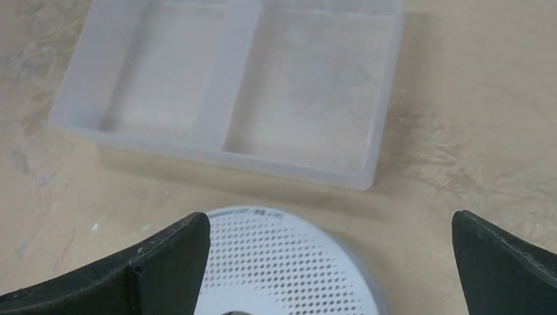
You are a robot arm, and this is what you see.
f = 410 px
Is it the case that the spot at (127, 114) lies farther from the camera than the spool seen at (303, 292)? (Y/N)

Y.

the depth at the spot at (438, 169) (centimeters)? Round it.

32

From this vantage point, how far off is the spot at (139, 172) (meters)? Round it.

0.42

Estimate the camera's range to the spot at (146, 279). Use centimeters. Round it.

10

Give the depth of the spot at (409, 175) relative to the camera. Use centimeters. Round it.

33

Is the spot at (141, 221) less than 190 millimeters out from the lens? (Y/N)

N.

